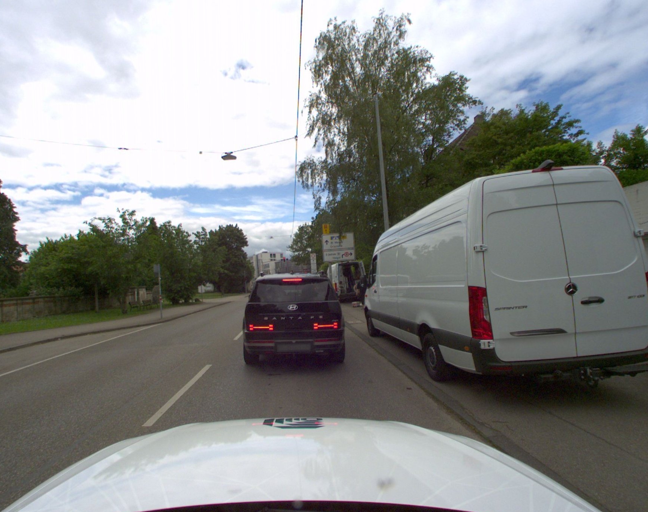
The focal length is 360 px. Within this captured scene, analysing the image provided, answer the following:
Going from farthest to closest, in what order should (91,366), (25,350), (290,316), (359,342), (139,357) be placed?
(25,350) > (359,342) > (139,357) > (91,366) > (290,316)

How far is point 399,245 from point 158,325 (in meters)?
13.1

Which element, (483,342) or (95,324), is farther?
(95,324)

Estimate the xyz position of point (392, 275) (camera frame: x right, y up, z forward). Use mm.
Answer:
(1298, -399, 7315)

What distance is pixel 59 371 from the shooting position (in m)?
6.81

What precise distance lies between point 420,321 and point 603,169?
9.24ft

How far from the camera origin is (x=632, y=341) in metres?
4.20

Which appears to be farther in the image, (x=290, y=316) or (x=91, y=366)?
(x=91, y=366)

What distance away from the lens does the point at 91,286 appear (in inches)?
1077

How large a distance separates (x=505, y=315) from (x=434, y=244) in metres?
1.43

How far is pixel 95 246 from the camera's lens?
23313mm

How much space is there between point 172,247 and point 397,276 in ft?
93.0

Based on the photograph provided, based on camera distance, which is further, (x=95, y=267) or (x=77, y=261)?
(x=77, y=261)

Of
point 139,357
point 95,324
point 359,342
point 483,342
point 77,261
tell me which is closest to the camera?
point 483,342

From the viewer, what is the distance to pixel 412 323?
611 centimetres

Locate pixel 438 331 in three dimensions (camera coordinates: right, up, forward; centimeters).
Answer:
(155, -104, 515)

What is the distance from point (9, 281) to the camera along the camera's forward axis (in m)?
43.3

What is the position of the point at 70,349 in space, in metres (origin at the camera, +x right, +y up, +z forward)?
(-7.62, -2.75, 10.04)

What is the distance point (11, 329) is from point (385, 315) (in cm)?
1687

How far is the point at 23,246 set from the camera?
146ft

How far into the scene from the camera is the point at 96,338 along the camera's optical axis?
12.3 metres

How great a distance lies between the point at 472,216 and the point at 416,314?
83.3 inches

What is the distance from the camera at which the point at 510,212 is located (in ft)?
14.1
